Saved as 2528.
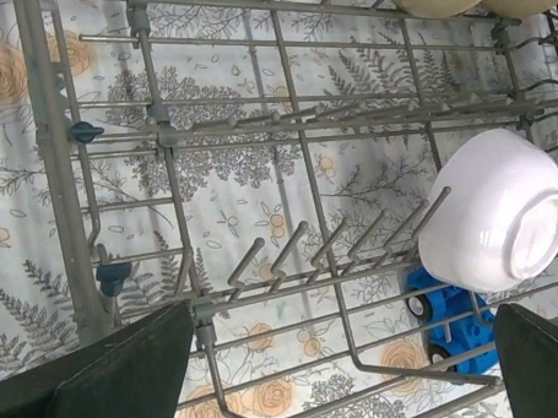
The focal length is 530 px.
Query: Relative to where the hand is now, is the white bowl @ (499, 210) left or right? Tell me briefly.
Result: From the hand's current position, the white bowl @ (499, 210) is to the right.
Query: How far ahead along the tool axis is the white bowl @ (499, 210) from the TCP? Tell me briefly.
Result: The axial distance from the jaws to the white bowl @ (499, 210) is 129 millimeters.
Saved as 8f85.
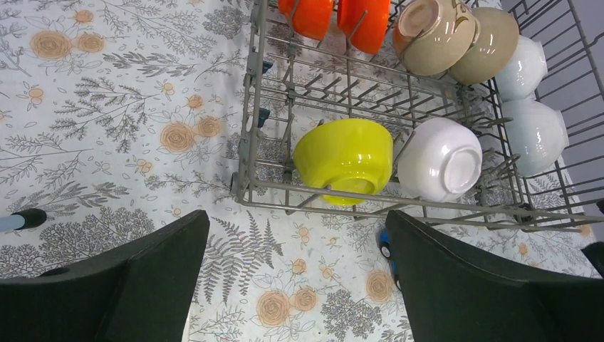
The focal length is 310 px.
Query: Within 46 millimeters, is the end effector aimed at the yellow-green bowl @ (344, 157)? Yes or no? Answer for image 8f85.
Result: No.
